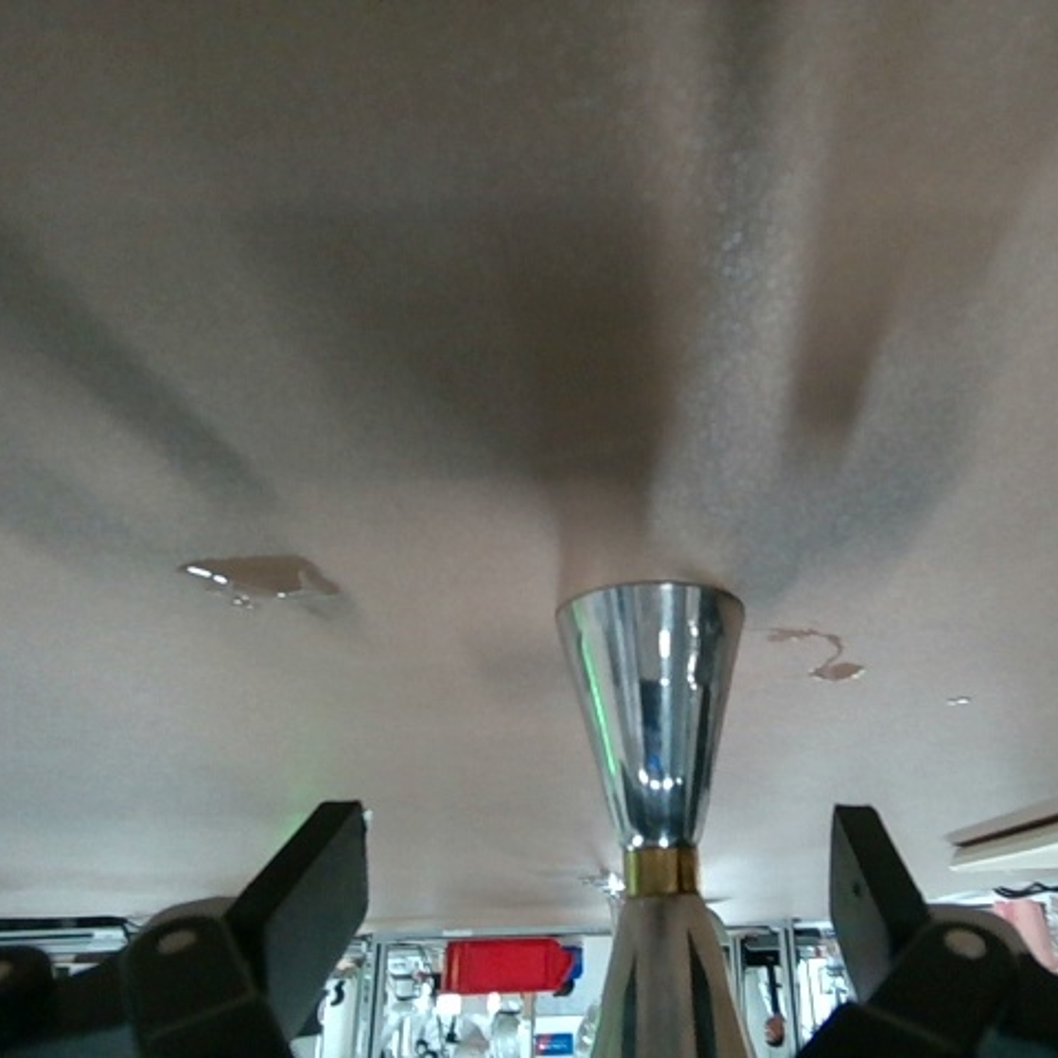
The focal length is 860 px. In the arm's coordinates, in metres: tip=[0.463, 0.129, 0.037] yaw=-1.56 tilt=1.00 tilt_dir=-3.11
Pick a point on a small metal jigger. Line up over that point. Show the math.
Small metal jigger: at (651, 649)
Spot straight below the gripper: (596, 861)
Error right in the picture ≈ 0.013 m
Error up in the picture ≈ 0.014 m
Picture right, in the arm's axes = (cos(yaw), sin(yaw)) = (cos(-1.56), sin(-1.56)) = (0.011, -1.000)
Picture up, in the arm's axes = (-sin(yaw), cos(yaw)) = (1.000, 0.011)
Move = error right × picture right + error up × picture up = 0.013 × (0.011, -1.000) + 0.014 × (1.000, 0.011) = (0.014, -0.013) m
New position = tip + move = (0.463, 0.129) + (0.014, -0.013) = (0.477, 0.116) m
Distance to move = √(0.014² + (-0.013)²) = 0.019 m
Lined up to begin with (within 0.02 m)? 0.019 < 0.02, so yes
